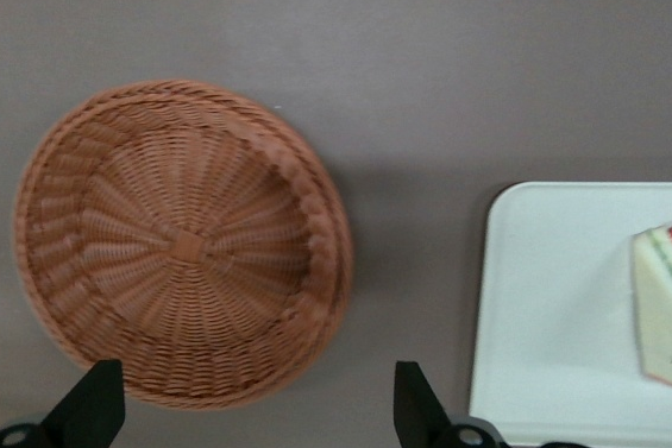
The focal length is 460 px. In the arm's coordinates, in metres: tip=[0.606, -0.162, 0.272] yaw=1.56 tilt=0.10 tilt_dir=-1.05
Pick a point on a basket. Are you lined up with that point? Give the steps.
Basket: at (180, 243)
Spot straight below the gripper: (306, 218)
Offset right in the picture: about -0.119 m
Offset up in the picture: about -0.027 m
Picture right, in the arm's axes = (cos(yaw), sin(yaw)) = (cos(1.56), sin(1.56)) = (0.011, 1.000)
Picture up, in the arm's axes = (-sin(yaw), cos(yaw)) = (-1.000, 0.011)
Move = offset right * picture right + offset up * picture up = -0.119 * (0.011, 1.000) + (-0.027) * (-1.000, 0.011) = (0.026, -0.119) m
Goal = tip + move = (0.606, -0.162) + (0.026, -0.119) = (0.632, -0.281) m
Distance to move = sqrt(0.026^2 + (-0.119)^2) = 0.122 m
Lined up (within 0.02 m)? 0.122 >= 0.02, so no
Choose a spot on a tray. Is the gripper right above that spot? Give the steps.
Tray: at (545, 320)
Spot straight below the gripper: (306, 218)
Offset right in the picture: about 0.223 m
Offset up in the picture: about -0.102 m
Picture right, in the arm's axes = (cos(yaw), sin(yaw)) = (cos(1.56), sin(1.56)) = (0.011, 1.000)
Picture up, in the arm's axes = (-sin(yaw), cos(yaw)) = (-1.000, 0.011)
Move = offset right * picture right + offset up * picture up = 0.223 * (0.011, 1.000) + (-0.102) * (-1.000, 0.011) = (0.104, 0.222) m
Goal = tip + move = (0.606, -0.162) + (0.104, 0.222) = (0.710, 0.060) m
Distance to move = sqrt(0.104^2 + 0.222^2) = 0.245 m
Lined up (within 0.02 m)? 0.245 >= 0.02, so no
